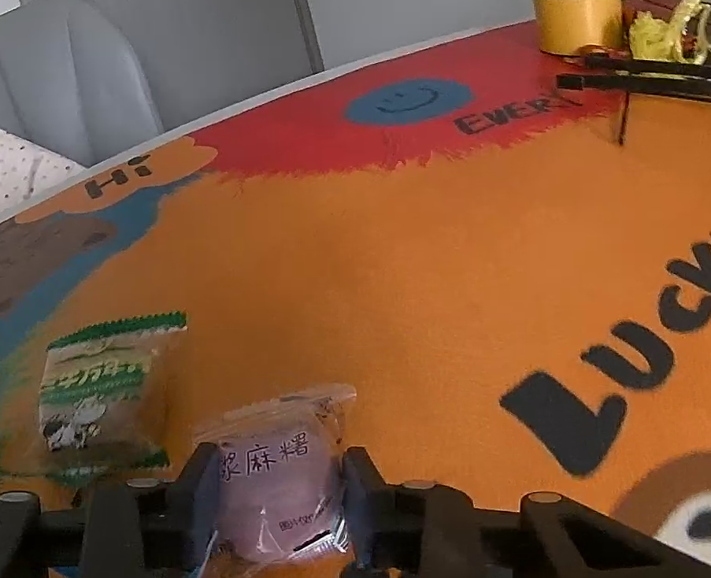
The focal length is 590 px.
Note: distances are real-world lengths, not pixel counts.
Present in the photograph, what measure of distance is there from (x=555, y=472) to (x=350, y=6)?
1657 mm

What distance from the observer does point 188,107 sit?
1802 mm

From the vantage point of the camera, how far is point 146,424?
17.8 centimetres

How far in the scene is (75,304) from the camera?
0.906ft

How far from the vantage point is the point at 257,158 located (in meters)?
0.372

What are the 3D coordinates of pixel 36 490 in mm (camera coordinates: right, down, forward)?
(-113, 72, 181)

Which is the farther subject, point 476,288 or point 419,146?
point 419,146

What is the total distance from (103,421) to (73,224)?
0.231 meters

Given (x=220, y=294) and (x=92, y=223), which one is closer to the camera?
(x=220, y=294)

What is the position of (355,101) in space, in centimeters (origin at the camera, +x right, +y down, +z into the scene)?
(0.2, -14.0, 42.7)

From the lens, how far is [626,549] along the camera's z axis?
0.073 metres

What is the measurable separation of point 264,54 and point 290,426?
191.1 centimetres

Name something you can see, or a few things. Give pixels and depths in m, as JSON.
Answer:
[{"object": "purple mochi pack", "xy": [277, 476], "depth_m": 0.123}, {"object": "black stand", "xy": [702, 82], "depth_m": 0.335}, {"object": "yellow tape roll", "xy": [576, 19], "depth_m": 0.417}]

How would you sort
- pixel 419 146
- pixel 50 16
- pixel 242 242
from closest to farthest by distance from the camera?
pixel 242 242 → pixel 419 146 → pixel 50 16

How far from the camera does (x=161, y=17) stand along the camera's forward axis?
162.2 centimetres

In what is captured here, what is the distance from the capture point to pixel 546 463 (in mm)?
160

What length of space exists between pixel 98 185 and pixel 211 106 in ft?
5.101

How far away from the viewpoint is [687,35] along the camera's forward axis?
36.6 cm
